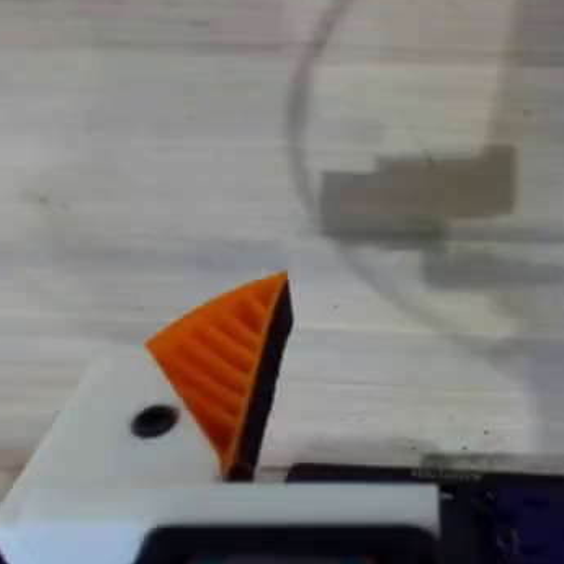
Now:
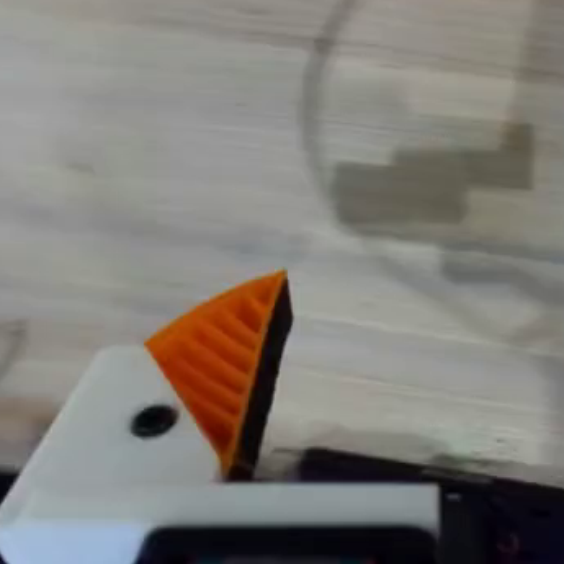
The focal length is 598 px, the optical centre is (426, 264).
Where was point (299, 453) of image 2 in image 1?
[285, 469]
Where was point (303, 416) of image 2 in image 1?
[284, 430]
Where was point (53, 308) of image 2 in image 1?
[18, 343]
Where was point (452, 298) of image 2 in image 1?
[423, 290]
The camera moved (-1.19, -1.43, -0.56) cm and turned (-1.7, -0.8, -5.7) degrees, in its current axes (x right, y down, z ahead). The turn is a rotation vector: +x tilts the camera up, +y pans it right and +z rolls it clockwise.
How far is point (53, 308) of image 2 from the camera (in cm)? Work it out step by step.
Match in image 1: (18, 343)
Lens distortion: small
Without the rotation = (18, 343) rotated by (1.7, 0.8, 5.7) degrees = (26, 284)
Shift in x = 26 - 53 = -27 px
Pixels from centre = 26 - 426 = -400 px
Depth = (focal length * move right - pixels from centre * move ahead) / shift = (598 * (-1.19) - (-400) * (-0.56)) / (-27) = (-711.62 - 224) / (-27) = -935.62 / (-27) = 34.7 cm
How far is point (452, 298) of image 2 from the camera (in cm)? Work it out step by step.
Match in image 1: (423, 290)
Lens distortion: small
Without the rotation = (423, 290) rotated by (1.7, 0.8, 5.7) degrees = (430, 272)
Shift in y = 272 - 298 = -26 px
Pixels from centre = 272 - 264 = 8 px
Depth = (focal length * move down - pixels from centre * move ahead) / shift = (598 * (-1.43) - 8 * (-0.56)) / (-26) = (-855.14 - (-4.48)) / (-26) = -850.66 / (-26) = 32.7 cm
